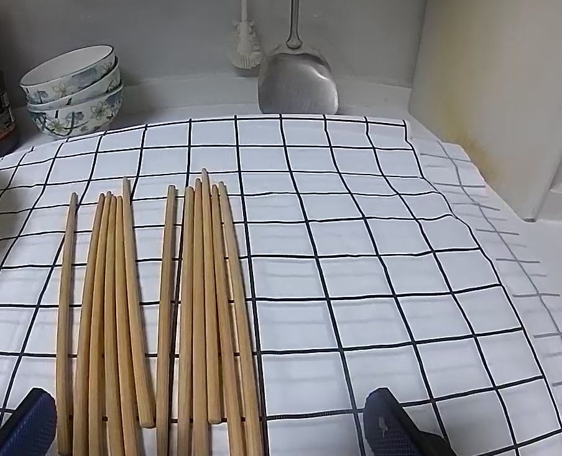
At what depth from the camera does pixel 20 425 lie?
6.9 cm

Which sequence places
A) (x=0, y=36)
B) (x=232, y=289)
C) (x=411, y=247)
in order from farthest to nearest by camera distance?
(x=0, y=36) → (x=411, y=247) → (x=232, y=289)

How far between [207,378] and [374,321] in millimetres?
107

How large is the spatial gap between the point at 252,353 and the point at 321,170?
0.215 metres

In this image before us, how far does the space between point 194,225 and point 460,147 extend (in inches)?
13.17

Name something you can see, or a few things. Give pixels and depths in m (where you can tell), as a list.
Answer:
- white checked cloth (364, 307): 0.235 m
- metal spatula (299, 71): 0.416 m
- cutting board (513, 40)

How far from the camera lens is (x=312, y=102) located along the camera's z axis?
1.399ft

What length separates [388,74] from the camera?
1.722 feet

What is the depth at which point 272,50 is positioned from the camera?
42.4 centimetres

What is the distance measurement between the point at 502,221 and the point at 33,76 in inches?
21.02

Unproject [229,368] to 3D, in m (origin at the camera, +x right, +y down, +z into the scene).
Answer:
(-0.025, 0.072, 0.186)

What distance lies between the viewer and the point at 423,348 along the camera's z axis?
0.696ft

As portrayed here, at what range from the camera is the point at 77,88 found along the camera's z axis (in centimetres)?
34.4

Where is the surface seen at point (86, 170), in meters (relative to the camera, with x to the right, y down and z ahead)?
(-0.185, -0.062, 0.338)

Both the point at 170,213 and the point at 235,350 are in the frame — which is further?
the point at 170,213

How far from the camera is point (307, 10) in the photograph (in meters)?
0.449

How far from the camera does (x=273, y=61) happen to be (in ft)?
1.352

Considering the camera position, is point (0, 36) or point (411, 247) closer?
point (411, 247)
